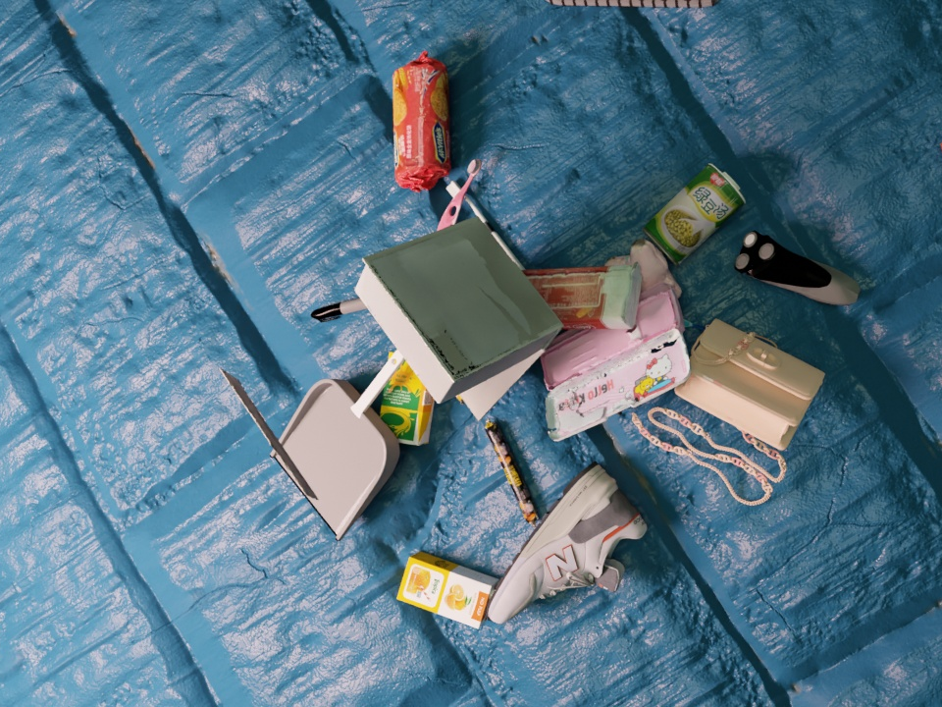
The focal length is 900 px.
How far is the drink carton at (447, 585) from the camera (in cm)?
117.9
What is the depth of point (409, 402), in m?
1.173
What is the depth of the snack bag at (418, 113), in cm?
118.0
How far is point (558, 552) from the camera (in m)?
1.087
